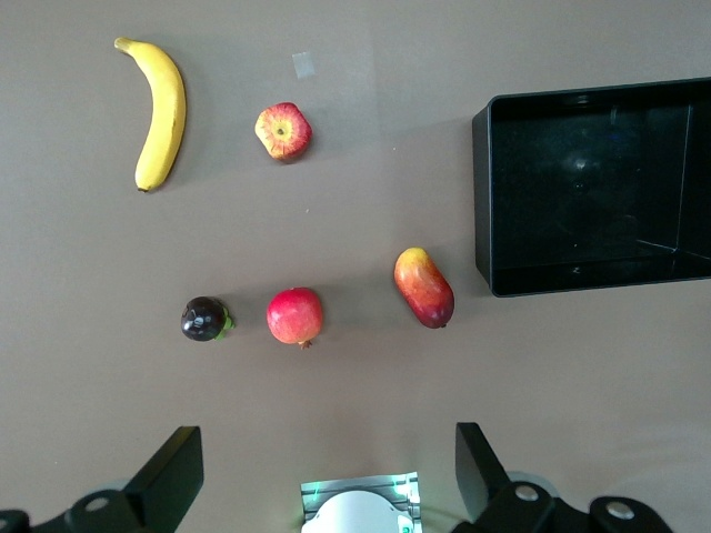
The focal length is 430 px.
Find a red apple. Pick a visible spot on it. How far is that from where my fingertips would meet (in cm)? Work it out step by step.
Where the fingertips would meet: pixel (331, 434), depth: about 16.4 cm
Red apple: pixel (282, 128), depth: about 52.3 cm
Ahead = object depth - fingertip depth = 52.3 - 16.4 = 35.9 cm
Right of the fingertips: about -8.2 cm
Down from the fingertips: about -23.6 cm
Straight-line distance = sqrt(ahead^2 + right^2 + down^2) = sqrt(35.9^2 + (-8.2)^2 + (-23.6)^2) = 43.7 cm
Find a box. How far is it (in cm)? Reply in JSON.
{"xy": [593, 177], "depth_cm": 60.1}
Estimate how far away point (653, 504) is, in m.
0.736
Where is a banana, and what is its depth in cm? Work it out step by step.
Position in the image: (159, 152)
Edge pixels: (145, 42), (166, 176)
Size in the image = sqrt((166 - 145)^2 + (176 - 42)^2) = 136 px
Actual size: about 16.2 cm
Distance from the camera = focal length * actual size / size in the image = 430 * 16.2 / 136 = 51.2 cm
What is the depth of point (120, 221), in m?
0.601
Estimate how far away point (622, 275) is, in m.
0.561
